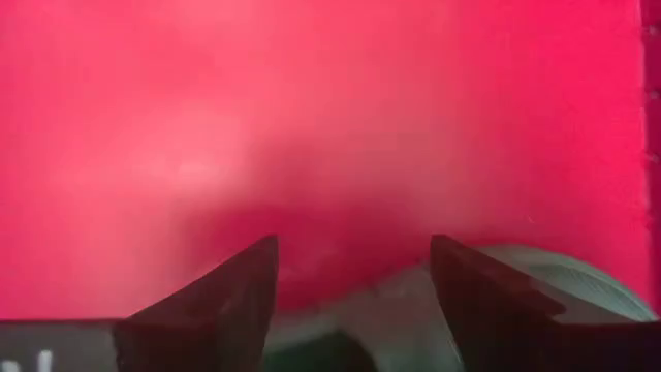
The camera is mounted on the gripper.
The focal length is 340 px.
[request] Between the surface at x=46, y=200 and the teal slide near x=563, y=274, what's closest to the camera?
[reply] the surface at x=46, y=200
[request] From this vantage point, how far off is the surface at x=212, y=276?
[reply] 75 millimeters
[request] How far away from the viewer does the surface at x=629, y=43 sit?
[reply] 159 millimeters
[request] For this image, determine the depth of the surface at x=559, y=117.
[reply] 157 millimeters
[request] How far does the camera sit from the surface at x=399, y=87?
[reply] 146 millimeters
